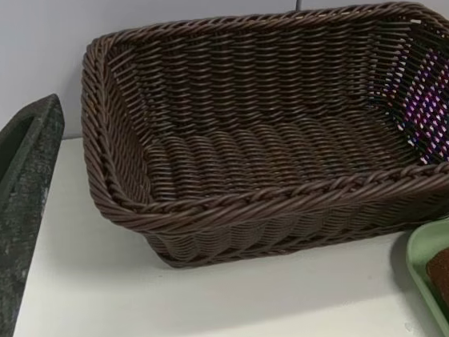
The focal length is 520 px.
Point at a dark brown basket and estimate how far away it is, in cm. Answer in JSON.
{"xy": [277, 136], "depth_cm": 46.3}
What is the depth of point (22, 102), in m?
0.449
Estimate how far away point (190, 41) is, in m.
0.424
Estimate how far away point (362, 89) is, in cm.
48.5
